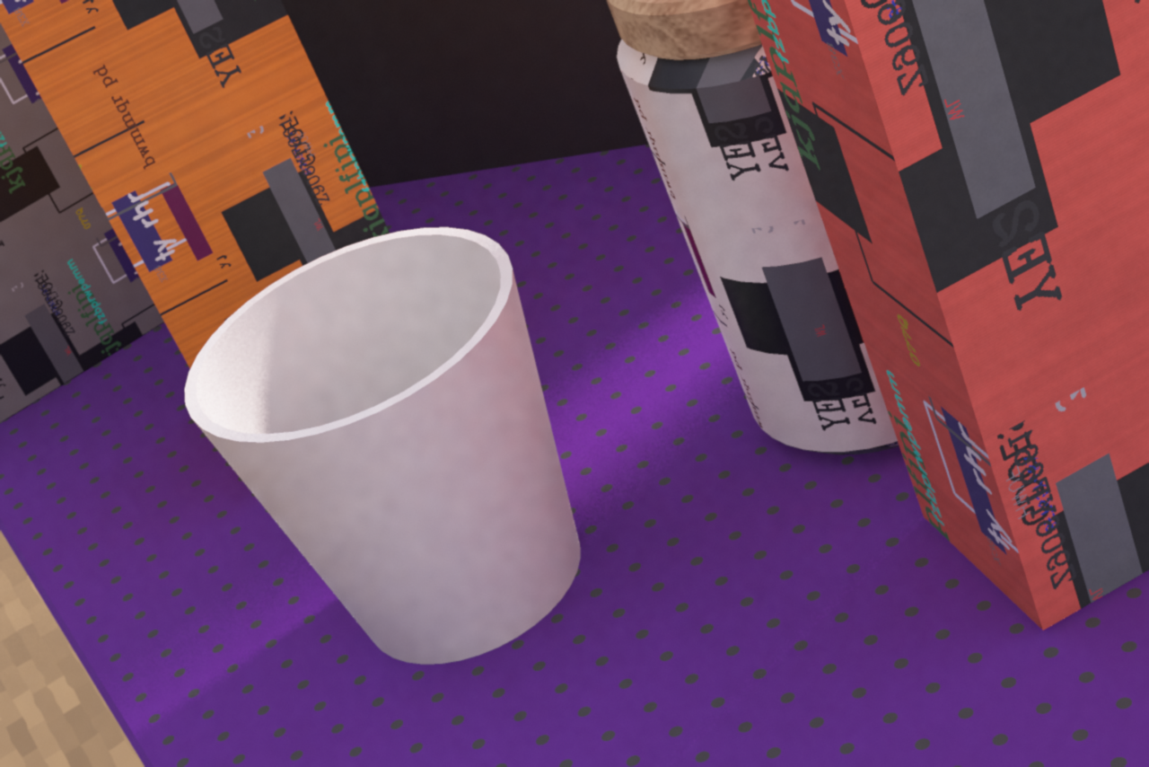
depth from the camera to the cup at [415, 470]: 51.0 centimeters
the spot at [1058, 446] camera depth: 46.5 centimeters
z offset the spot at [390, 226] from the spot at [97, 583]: 12.2 centimeters
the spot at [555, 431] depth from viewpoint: 62.2 centimeters
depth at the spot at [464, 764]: 51.9 centimeters
